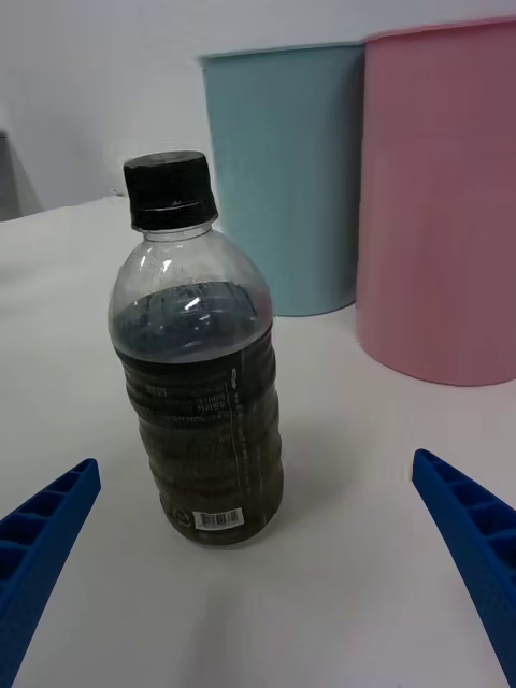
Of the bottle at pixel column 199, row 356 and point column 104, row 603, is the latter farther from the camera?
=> yes
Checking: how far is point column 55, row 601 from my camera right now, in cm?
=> 20.1 cm from the camera.
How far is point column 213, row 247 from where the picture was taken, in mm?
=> Close to 159 mm.
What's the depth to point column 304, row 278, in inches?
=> I'd say 15.3 in.
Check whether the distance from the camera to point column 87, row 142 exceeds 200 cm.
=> no
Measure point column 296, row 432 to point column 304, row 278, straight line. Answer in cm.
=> approx 16.0 cm
